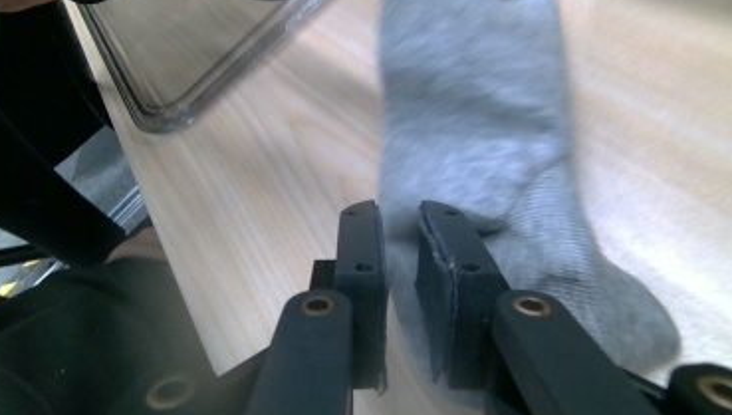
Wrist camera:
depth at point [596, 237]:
10.1 cm
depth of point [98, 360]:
20.3 cm
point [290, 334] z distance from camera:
5.9 cm
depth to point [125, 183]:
130.8 cm
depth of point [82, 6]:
31.6 cm
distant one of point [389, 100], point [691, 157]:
point [389, 100]
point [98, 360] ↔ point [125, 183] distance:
127.0 cm
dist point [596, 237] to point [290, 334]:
7.7 cm
